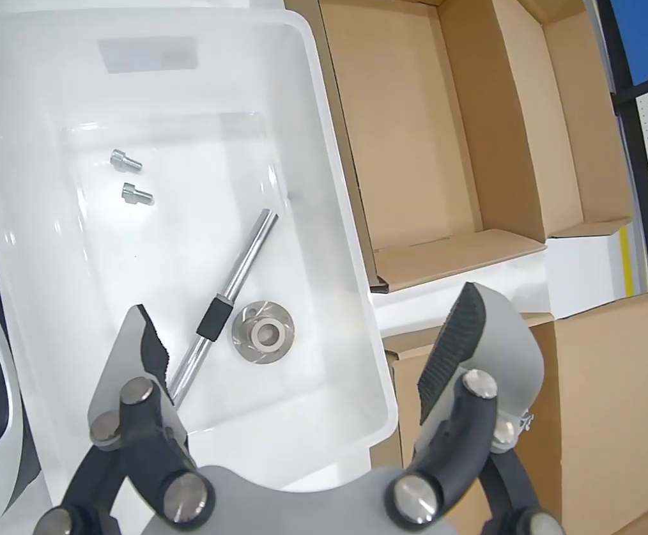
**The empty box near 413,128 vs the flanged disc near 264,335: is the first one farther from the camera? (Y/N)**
Y

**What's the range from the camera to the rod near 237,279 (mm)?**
about 263mm

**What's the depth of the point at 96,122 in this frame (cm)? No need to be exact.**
about 23cm

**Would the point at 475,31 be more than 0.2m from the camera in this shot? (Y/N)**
Y

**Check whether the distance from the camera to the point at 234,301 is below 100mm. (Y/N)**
N

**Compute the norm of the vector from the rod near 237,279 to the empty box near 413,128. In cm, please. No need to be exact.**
about 26cm

